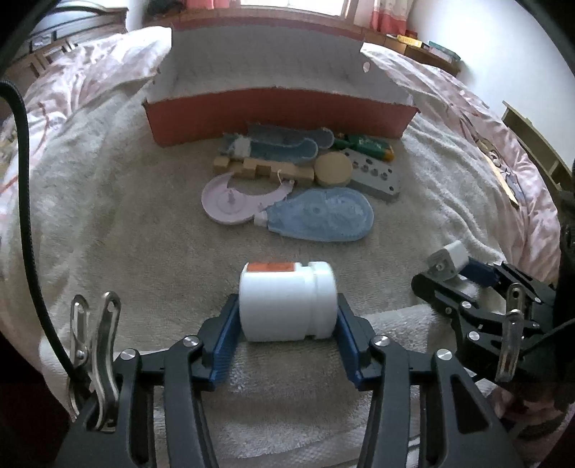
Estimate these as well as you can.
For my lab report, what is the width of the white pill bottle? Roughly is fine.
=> 44 mm
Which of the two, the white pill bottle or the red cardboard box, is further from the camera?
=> the red cardboard box
